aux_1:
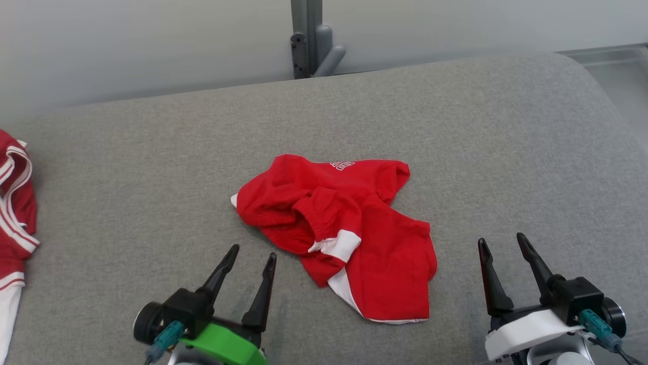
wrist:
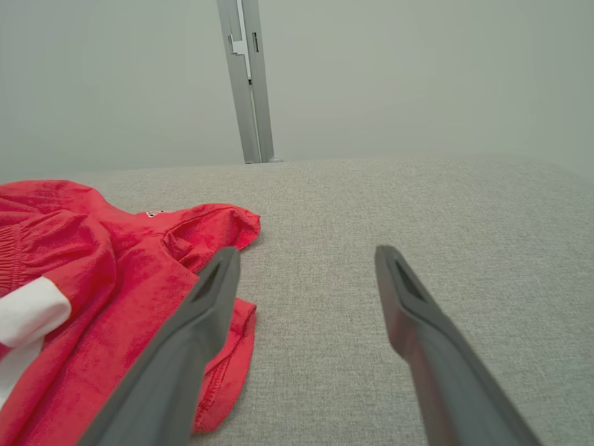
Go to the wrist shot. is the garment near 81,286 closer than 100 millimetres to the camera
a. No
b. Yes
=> a
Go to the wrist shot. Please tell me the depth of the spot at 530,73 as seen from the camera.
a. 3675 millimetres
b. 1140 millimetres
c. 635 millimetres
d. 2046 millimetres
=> c
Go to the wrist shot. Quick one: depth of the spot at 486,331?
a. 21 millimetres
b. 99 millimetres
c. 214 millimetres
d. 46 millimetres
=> c
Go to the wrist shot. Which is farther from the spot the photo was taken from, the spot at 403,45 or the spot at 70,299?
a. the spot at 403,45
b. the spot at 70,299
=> a
